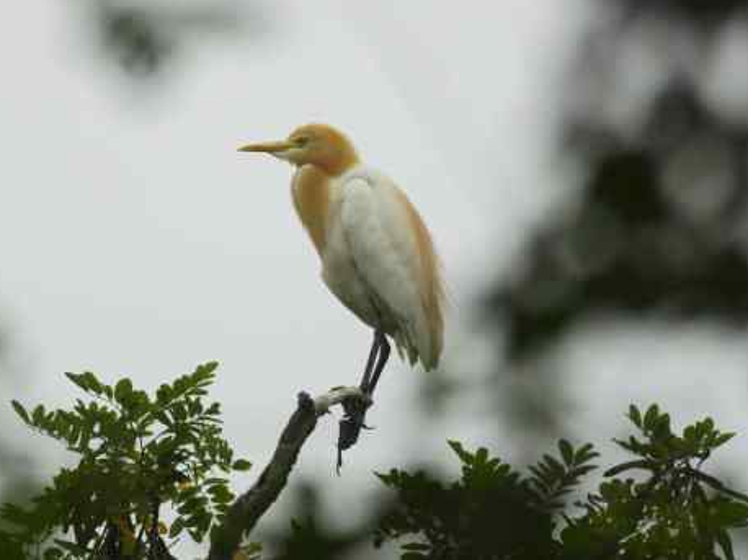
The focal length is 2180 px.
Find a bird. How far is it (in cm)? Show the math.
Pixel: (366, 247)
Edge pixels: (304, 126), (428, 368)
Size in pixels = sqrt((428 - 304)^2 + (368 - 126)^2) = 272 px
Physical size: about 32.0 cm
Distance from the camera = focal length * physical size / size in pixels = 2180 * 32.0 / 272 = 256.5 cm
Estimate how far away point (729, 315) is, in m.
1.347
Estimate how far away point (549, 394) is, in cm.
131.5
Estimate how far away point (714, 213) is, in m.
1.375
